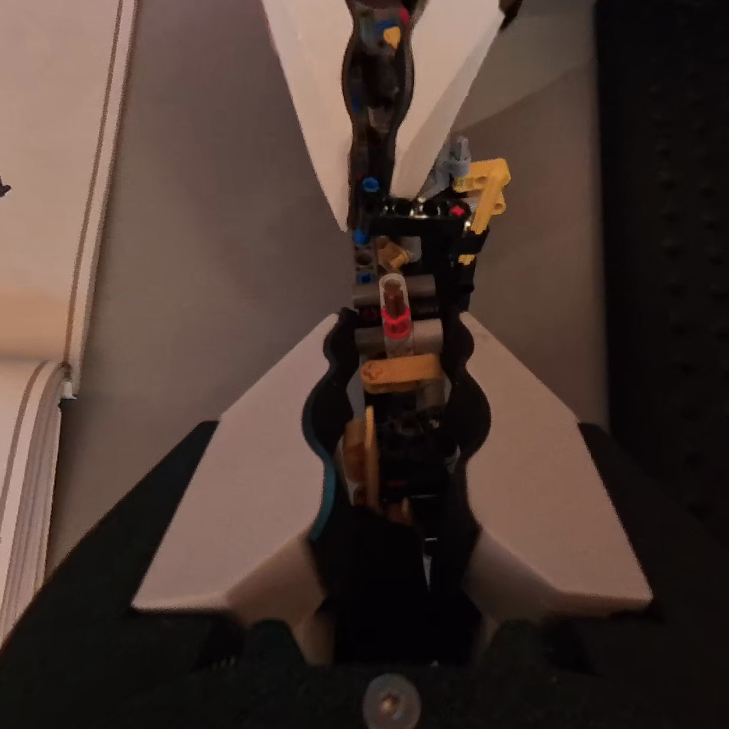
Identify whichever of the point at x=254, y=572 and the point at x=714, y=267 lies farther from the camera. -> the point at x=714, y=267
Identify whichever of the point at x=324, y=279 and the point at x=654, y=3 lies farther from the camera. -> the point at x=654, y=3
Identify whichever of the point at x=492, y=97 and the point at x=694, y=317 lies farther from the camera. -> the point at x=492, y=97
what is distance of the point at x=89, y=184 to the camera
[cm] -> 25.5cm
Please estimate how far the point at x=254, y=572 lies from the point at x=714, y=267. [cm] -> 26.8cm
